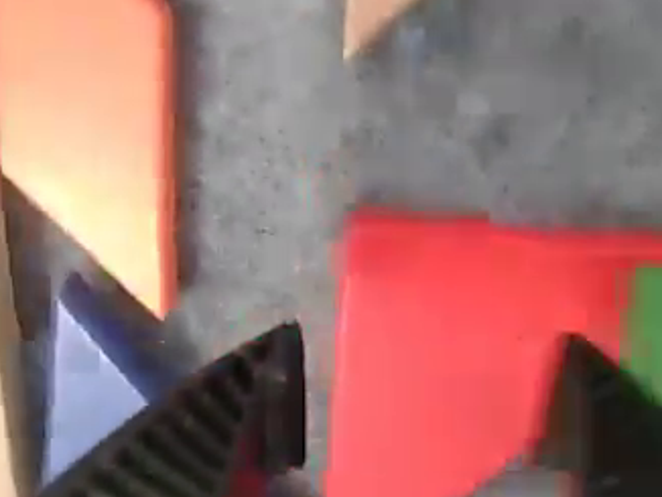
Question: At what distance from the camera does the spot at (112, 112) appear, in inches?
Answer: 5.5 in

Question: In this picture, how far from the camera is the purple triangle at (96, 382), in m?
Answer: 0.151 m

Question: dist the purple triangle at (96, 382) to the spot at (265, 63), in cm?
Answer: 5.8 cm

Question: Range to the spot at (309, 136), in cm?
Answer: 14.8 cm

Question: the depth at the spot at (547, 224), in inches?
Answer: 5.9 in

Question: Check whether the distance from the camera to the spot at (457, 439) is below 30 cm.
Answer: Yep

